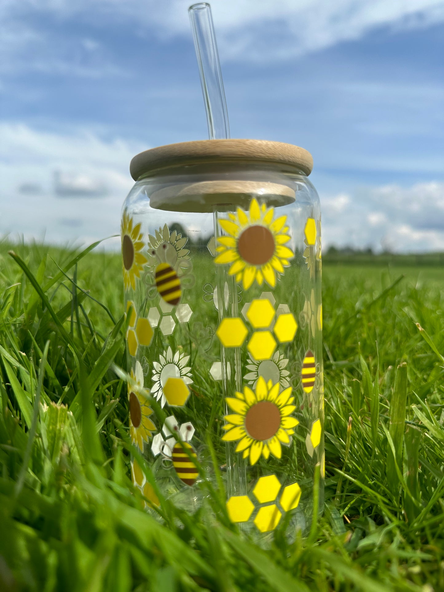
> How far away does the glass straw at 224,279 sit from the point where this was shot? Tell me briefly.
10.2 inches from the camera.
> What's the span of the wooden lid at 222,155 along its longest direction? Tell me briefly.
Probably 2.5 inches.
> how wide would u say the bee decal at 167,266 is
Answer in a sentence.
That'd be about 0.7 inches.
